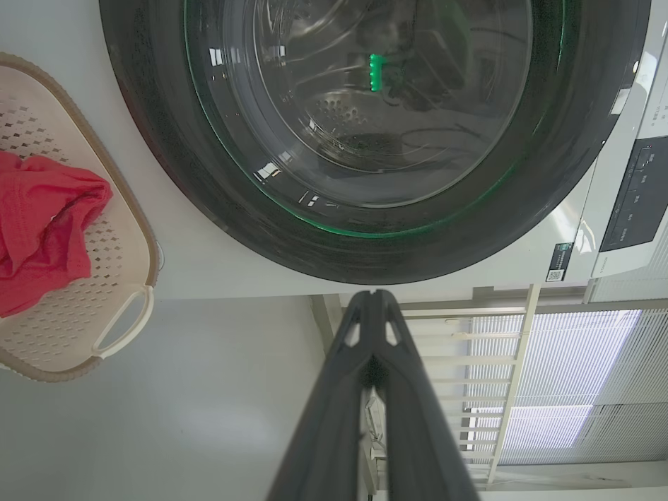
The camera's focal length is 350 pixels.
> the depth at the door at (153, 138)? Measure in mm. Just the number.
396
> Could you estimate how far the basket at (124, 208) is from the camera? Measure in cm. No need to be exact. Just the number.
49
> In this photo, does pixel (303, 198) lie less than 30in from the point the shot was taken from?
Yes
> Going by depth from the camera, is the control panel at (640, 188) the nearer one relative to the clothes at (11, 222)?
No
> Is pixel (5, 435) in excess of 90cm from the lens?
No
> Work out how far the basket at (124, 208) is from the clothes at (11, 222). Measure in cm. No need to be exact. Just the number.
16
